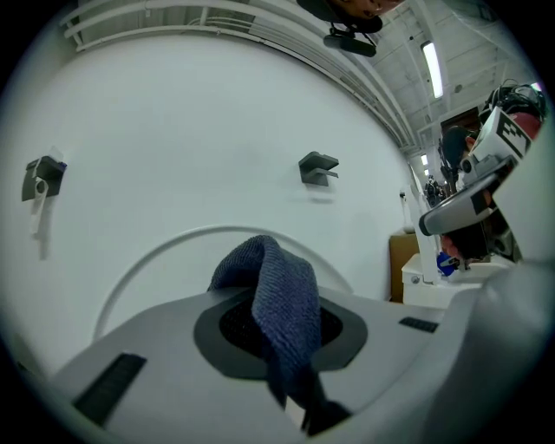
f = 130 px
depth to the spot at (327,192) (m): 0.601
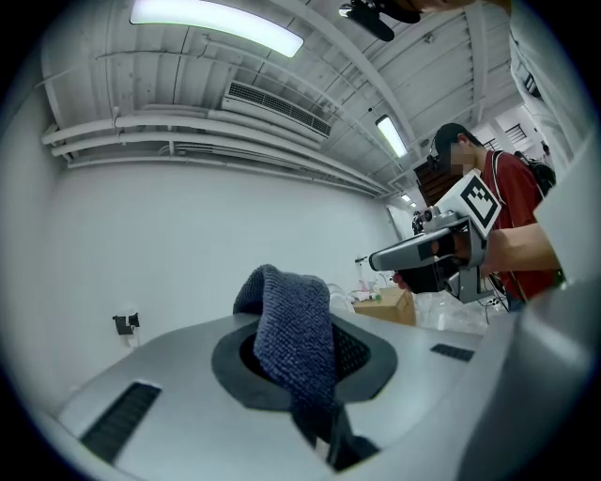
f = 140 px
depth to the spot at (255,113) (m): 1.050
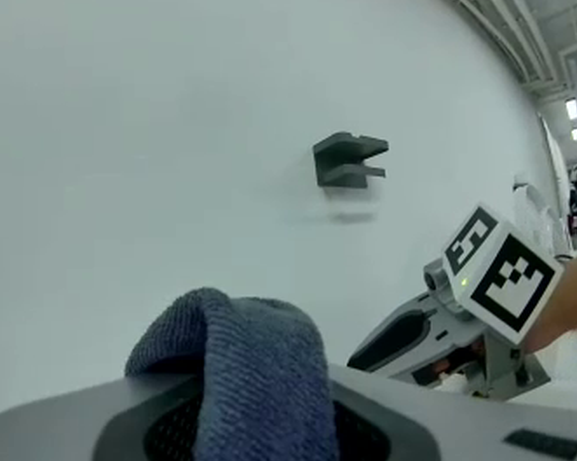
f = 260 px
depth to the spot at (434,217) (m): 0.869
